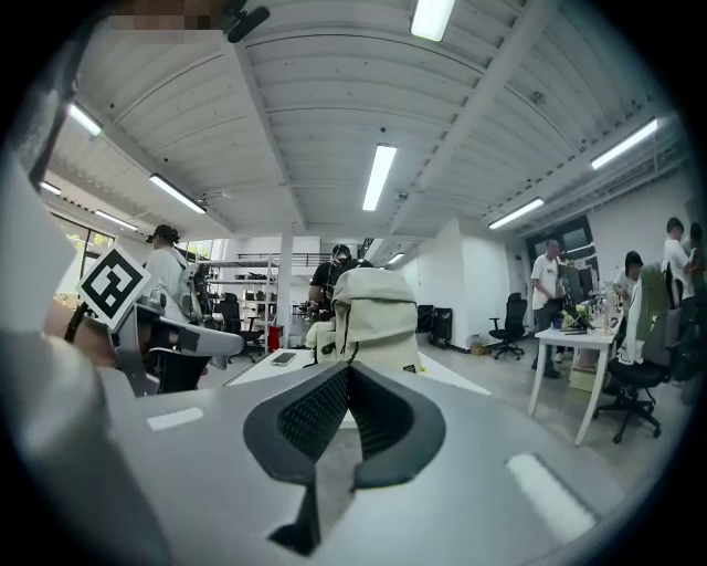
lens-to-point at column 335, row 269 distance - 1.33 metres
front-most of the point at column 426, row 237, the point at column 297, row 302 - the point at column 426, row 237
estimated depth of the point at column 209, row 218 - 2.72 metres
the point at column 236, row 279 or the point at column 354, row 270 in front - the point at column 354, row 270
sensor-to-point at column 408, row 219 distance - 3.41 metres
